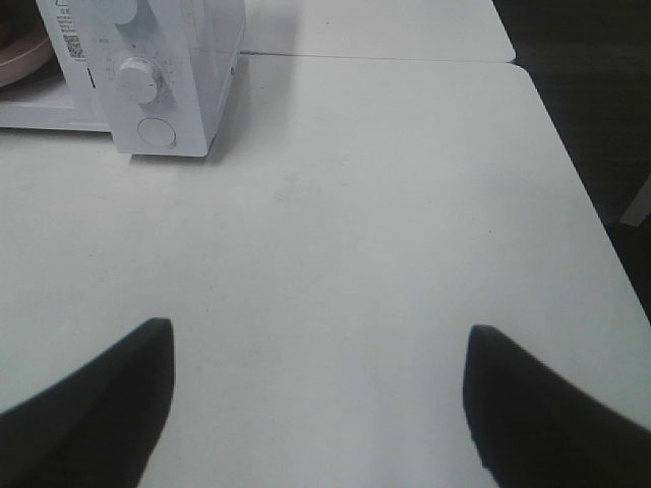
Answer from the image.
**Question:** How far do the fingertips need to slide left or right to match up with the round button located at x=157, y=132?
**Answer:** left 157 mm

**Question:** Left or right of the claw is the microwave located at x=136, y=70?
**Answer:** left

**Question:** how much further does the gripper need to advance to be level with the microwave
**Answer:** 360 mm

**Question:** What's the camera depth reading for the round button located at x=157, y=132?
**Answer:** 503 mm

